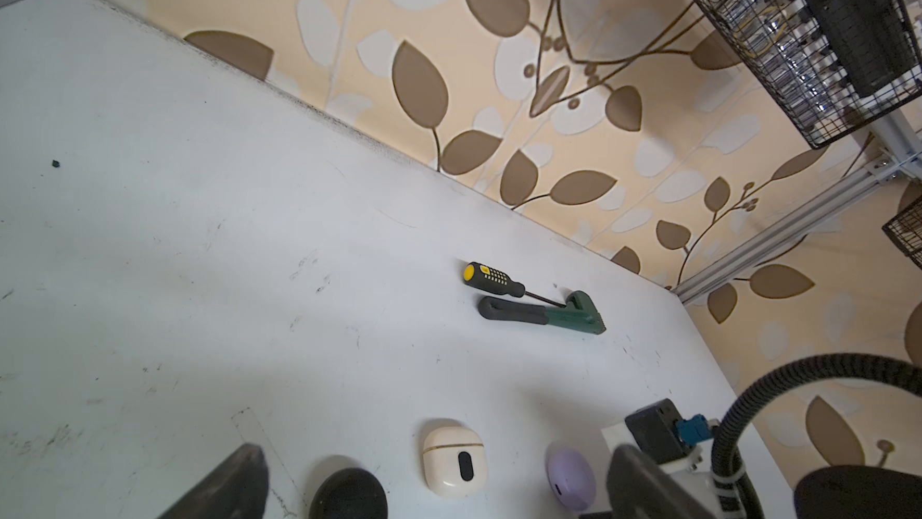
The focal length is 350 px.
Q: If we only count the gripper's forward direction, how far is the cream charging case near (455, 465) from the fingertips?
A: 11.0 cm
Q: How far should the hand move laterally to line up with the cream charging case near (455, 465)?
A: 1.4 cm right
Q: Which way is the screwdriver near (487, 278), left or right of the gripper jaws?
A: right
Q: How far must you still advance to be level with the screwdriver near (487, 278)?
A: 30.1 cm
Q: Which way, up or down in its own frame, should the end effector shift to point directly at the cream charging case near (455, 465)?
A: down
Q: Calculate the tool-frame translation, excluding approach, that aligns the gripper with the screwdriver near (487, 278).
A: 6.1 cm right, 11.0 cm down
